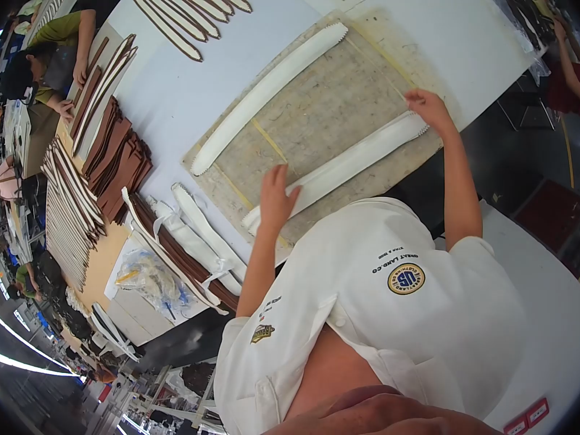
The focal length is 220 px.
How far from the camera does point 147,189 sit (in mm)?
634

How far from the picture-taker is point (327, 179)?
551mm

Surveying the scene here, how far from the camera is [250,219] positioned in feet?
2.043

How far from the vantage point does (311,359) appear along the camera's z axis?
0.191m

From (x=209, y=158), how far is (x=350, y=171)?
0.380 m

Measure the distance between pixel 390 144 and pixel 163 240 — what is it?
2.408ft

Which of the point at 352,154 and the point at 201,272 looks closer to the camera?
the point at 352,154

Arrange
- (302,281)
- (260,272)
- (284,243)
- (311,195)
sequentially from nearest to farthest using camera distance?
(302,281) < (260,272) < (311,195) < (284,243)

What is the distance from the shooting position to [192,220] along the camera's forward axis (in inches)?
25.59

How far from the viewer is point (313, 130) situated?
0.525 m

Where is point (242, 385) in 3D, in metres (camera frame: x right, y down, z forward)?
(-0.058, 0.208, 0.214)

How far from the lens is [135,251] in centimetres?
70.7

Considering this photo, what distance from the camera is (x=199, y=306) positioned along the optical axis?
33.22 inches

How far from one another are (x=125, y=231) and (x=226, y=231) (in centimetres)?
47.0

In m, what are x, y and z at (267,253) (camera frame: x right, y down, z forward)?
(-0.050, 0.080, 0.487)

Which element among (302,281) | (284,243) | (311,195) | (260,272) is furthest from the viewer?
(284,243)

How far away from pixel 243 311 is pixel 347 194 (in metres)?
0.389

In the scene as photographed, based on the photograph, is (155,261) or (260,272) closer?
(260,272)

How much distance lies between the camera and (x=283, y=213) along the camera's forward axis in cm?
50.2

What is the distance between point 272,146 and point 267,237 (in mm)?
234

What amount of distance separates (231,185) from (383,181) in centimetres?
41.2

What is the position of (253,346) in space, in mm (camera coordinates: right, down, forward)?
(-47, 168, 252)

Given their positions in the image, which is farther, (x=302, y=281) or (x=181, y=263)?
(x=181, y=263)
